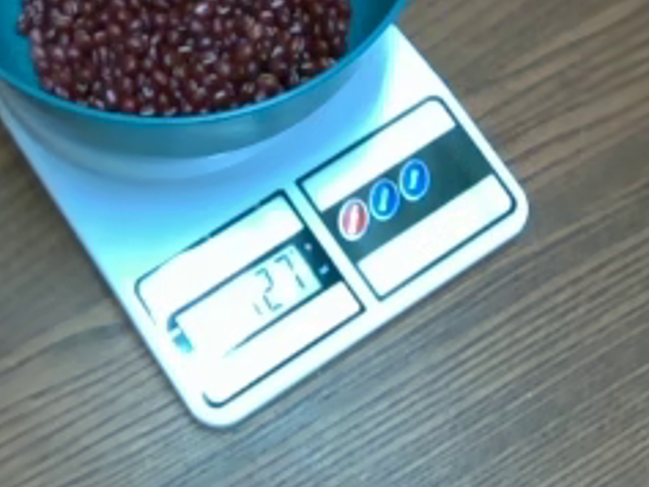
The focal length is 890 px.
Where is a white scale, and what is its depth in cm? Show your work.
Pixel: (269, 247)
Endpoints: (93, 260), (412, 48)
Size in pixels = sqrt((412 - 93)^2 + (260 - 48)^2) = 383 px
Real size ≈ 15.1 cm
Distance = focal length * real size / size in pixels = 890 * 15.1 / 383 = 35.1 cm
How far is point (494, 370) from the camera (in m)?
0.337
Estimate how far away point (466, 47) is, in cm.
38.1
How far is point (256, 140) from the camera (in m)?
0.311
